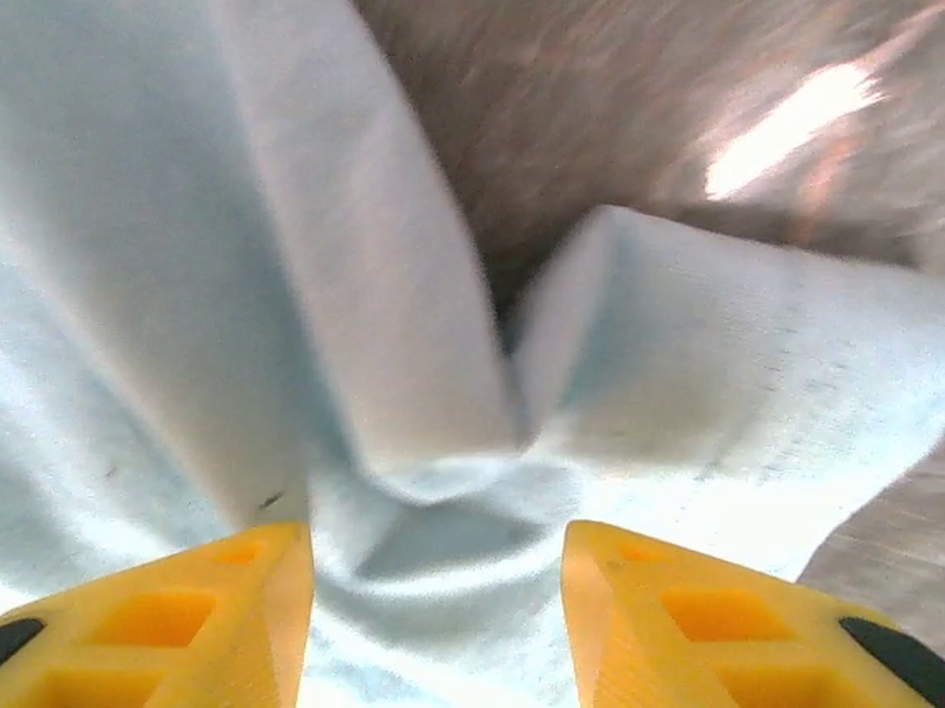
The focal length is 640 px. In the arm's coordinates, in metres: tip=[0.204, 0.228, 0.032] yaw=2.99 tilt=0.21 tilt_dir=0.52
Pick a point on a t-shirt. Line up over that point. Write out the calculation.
T-shirt: pixel (150, 166)
Where the gripper would land: (448, 494)
Offset right in the picture ≈ -0.041 m
Offset up in the picture ≈ 0.050 m
Picture right, in the arm's axes = (cos(yaw), sin(yaw)) = (cos(2.99), sin(2.99)) = (-0.989, 0.151)
Picture up, in the arm's axes = (-sin(yaw), cos(yaw)) = (-0.151, -0.989)
Move = offset right · picture right + offset up · picture up = -0.041 · (-0.989, 0.151) + 0.050 · (-0.151, -0.989) = (0.033, -0.056) m
Target = tip + move = (0.204, 0.228) + (0.033, -0.056) = (0.237, 0.172) m
Distance to move = √(0.033² + (-0.056)²) = 0.065 m
Lined up to begin with (within 0.02 m)? 0.065 ≥ 0.02, so no
